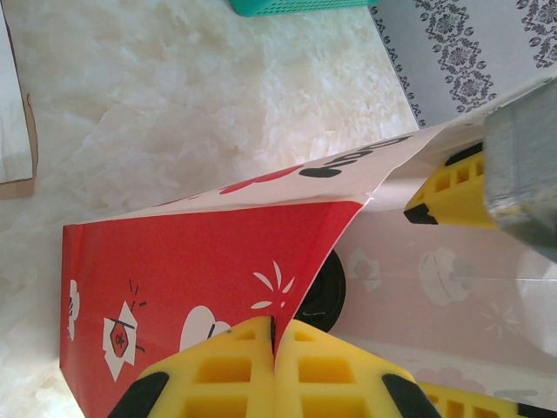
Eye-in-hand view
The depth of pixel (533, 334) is 195 millimeters.
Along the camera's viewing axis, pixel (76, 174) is 290 millimeters out.
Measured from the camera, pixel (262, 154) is 408 millimeters away.
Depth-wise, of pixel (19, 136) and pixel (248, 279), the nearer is pixel (248, 279).
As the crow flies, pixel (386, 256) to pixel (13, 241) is 292 millimeters.
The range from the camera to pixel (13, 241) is 259 millimeters.
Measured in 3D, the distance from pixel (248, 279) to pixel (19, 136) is 236 millimeters.
